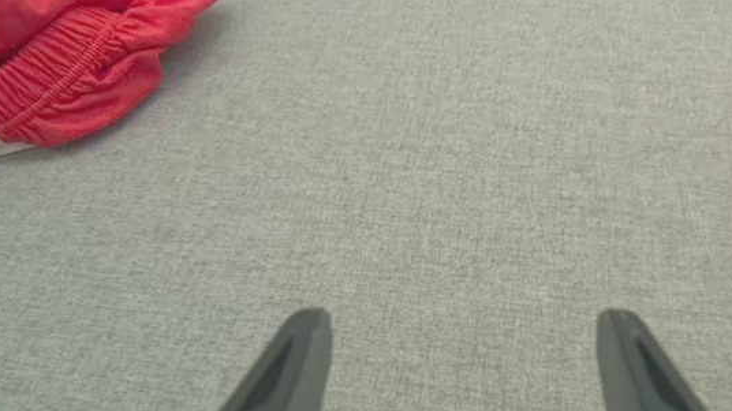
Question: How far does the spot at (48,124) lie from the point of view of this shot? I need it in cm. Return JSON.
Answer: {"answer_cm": 24.0}

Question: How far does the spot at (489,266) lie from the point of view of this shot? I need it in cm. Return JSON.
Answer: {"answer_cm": 19.2}

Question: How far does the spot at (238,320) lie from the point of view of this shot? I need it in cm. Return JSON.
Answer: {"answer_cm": 18.7}

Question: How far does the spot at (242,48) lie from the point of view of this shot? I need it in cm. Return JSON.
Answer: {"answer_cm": 29.7}

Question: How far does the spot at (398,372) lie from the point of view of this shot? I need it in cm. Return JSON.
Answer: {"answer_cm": 17.0}

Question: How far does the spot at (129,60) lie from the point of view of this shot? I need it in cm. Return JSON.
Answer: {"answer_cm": 25.3}

